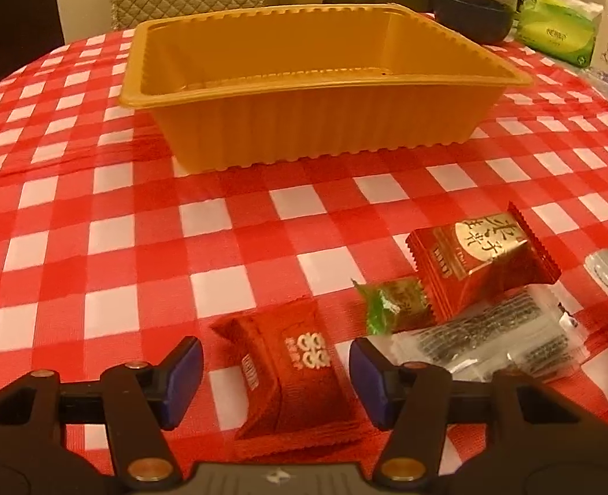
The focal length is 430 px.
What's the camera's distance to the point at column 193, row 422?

15.1 cm

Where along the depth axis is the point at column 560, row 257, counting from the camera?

22.6 cm

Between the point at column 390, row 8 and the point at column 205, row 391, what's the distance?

39.6 cm

